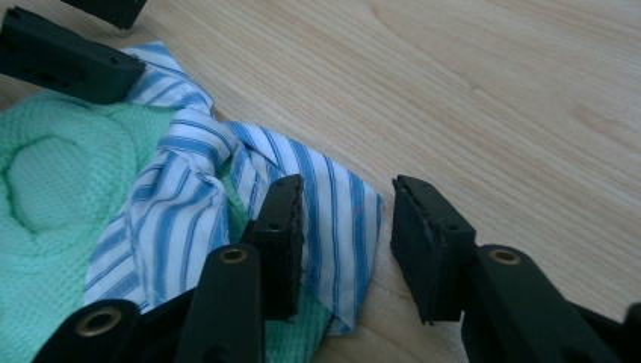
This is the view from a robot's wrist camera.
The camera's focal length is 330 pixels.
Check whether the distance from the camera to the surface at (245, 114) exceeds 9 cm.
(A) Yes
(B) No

A

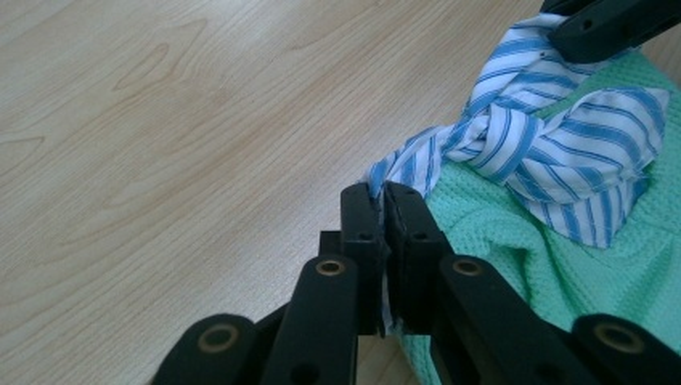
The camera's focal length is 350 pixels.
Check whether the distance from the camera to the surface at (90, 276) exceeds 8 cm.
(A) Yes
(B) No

A

